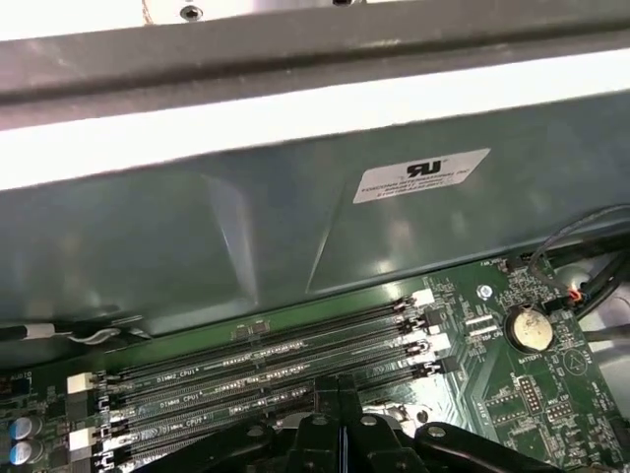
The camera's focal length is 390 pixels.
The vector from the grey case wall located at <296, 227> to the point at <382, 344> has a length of 0.105 m.
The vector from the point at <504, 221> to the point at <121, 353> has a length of 0.168 m.
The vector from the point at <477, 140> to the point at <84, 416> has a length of 0.164 m.
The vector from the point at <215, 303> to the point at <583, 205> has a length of 0.150 m.
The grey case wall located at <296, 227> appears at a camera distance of 0.099 m.
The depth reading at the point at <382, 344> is 0.183 m.
